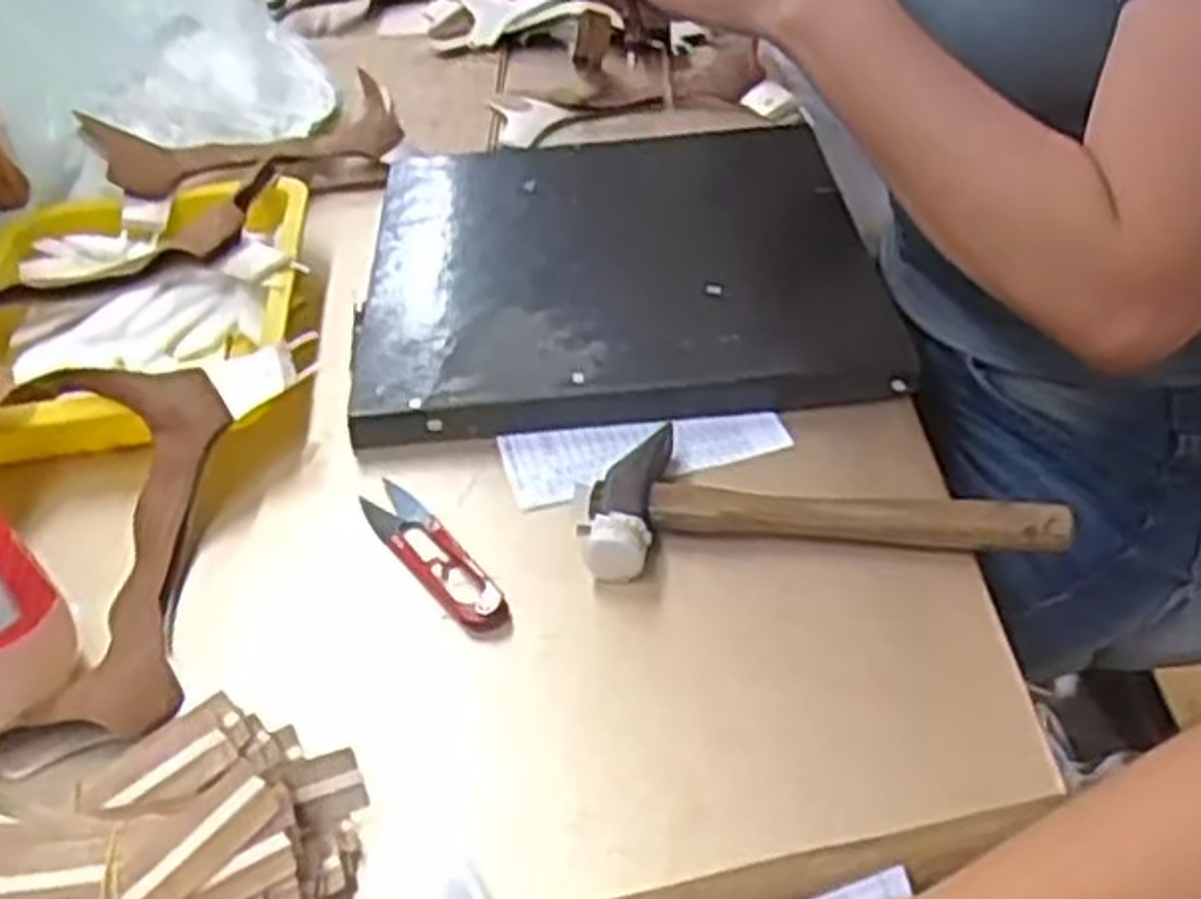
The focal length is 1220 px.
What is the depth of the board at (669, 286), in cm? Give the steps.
Edges: (349, 374), (904, 323)
Actual span ≈ 34.4 cm
Span in the image = √((904 - 349)² + (374 - 323)²) = 557 px
Depth = focal length · actual span / span in the image = 1220 · 34.4 / 557 = 75.3 cm
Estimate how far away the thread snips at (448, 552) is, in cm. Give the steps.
Edges: (382, 482), (508, 621)
Actual span ≈ 8.8 cm
Span in the image = √((508 - 382)² + (621 - 482)²) = 188 px
Depth = focal length · actual span / span in the image = 1220 · 8.8 / 188 = 57.1 cm
